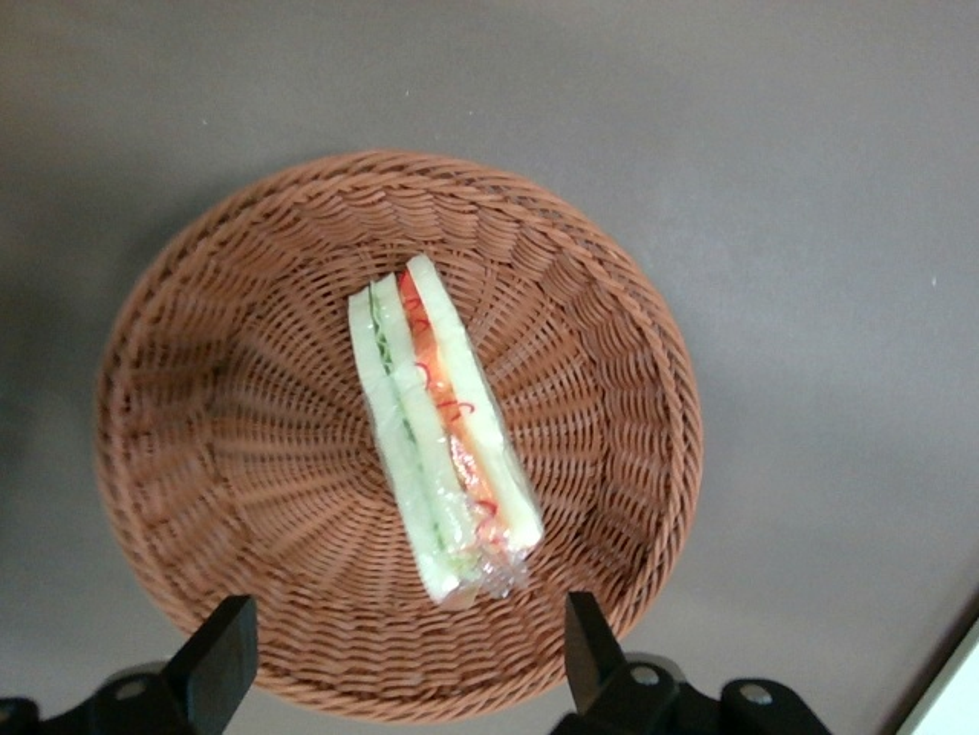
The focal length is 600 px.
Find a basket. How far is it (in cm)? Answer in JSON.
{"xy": [199, 400], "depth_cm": 31.7}
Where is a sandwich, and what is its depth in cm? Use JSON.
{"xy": [439, 437], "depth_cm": 24.0}
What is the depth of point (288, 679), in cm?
31.4
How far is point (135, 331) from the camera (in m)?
0.270
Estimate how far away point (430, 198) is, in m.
0.271
